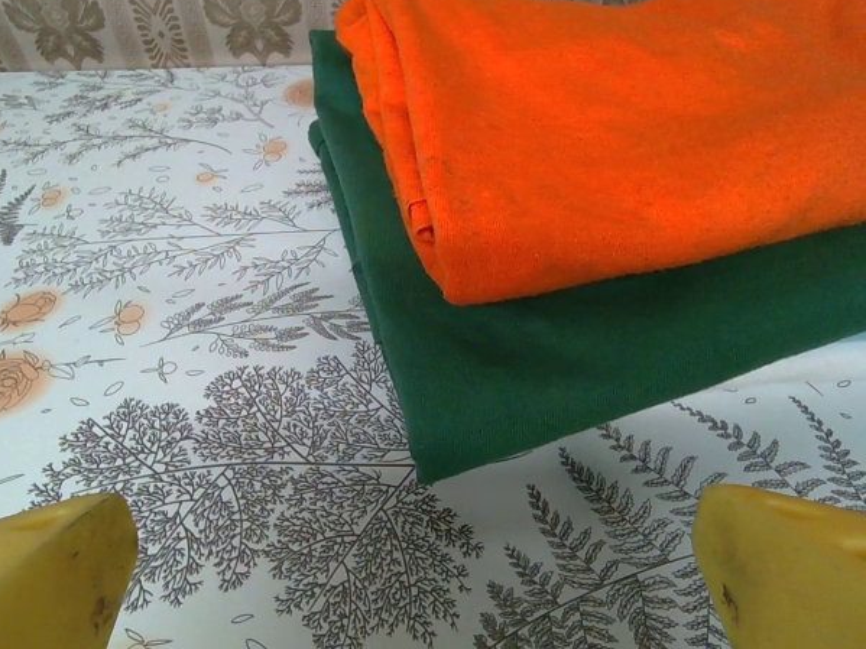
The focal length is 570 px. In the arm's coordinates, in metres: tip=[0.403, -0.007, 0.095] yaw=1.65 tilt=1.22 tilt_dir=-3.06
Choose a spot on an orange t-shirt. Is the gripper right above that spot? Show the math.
Orange t-shirt: pixel (620, 114)
Spot straight below the gripper: (419, 645)
Gap right in the image ~ 0.070 m
Gap up in the image ~ 0.130 m
Image right, in the arm's axes = (cos(yaw), sin(yaw)) = (cos(1.65), sin(1.65)) = (-0.079, 0.997)
Image up, in the arm's axes = (-sin(yaw), cos(yaw)) = (-0.997, -0.079)
Move = gap right * image right + gap up * image up = 0.070 * (-0.079, 0.997) + 0.130 * (-0.997, -0.079) = (-0.135, 0.060) m
New position = tip + move = (0.403, -0.007) + (-0.135, 0.060) = (0.268, 0.053) m
Distance to move = sqrt((-0.135)**2 + 0.060**2) = 0.148 m
Lined up (within 0.02 m)? 0.148 >= 0.02, so no
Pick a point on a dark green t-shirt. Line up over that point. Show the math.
Dark green t-shirt: pixel (576, 351)
Spot straight below the gripper: (419, 645)
Gap right in the image ~ 0.045 m
Gap up in the image ~ 0.057 m
Image right, in the arm's axes = (cos(yaw), sin(yaw)) = (cos(1.65), sin(1.65)) = (-0.079, 0.997)
Image up, in the arm's axes = (-sin(yaw), cos(yaw)) = (-0.997, -0.079)
Move = gap right * image right + gap up * image up = 0.045 * (-0.079, 0.997) + 0.057 * (-0.997, -0.079) = (-0.060, 0.040) m
New position = tip + move = (0.403, -0.007) + (-0.060, 0.040) = (0.343, 0.033) m
Distance to move = sqrt((-0.060)**2 + 0.040**2) = 0.072 m
Already lined up (within 0.02 m)? 0.072 >= 0.02, so no
